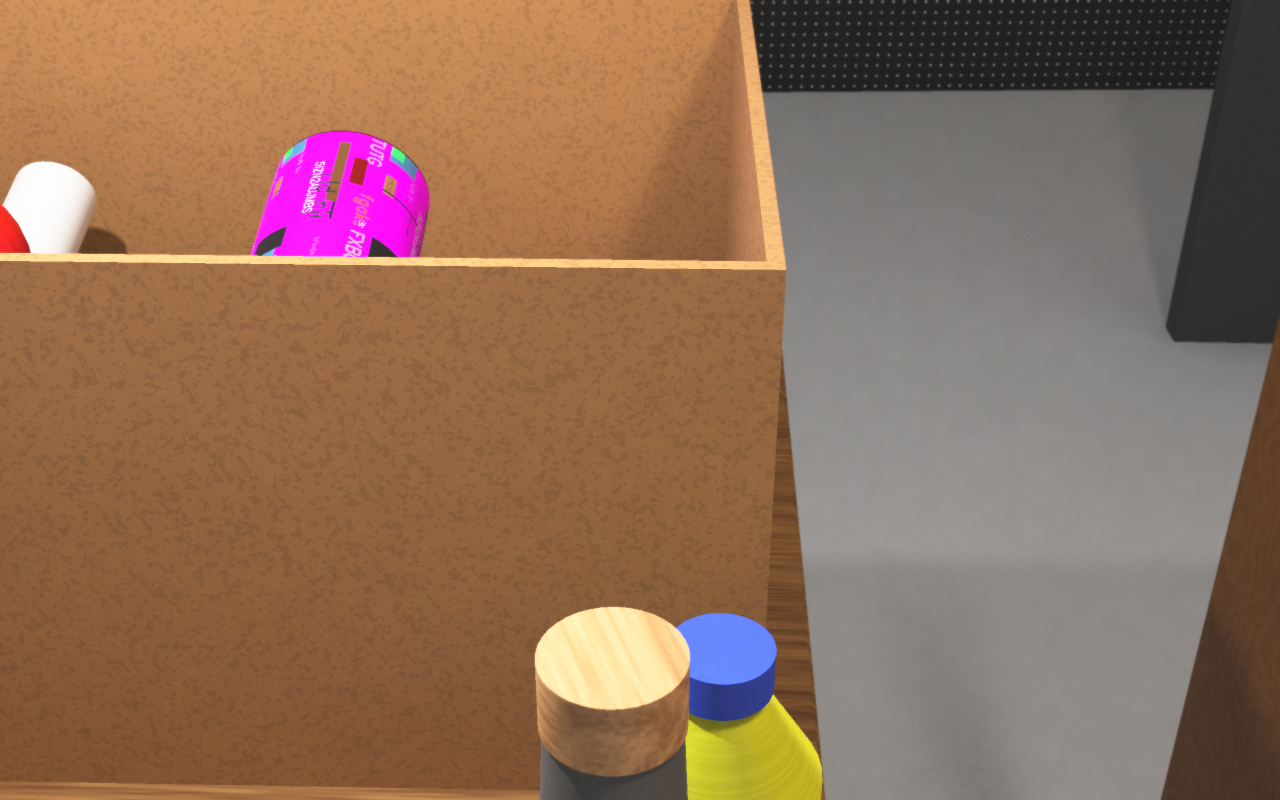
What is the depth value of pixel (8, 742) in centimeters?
About 57.3cm
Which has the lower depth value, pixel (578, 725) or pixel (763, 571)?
Pixel (578, 725)
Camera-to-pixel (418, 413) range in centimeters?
About 49.4cm
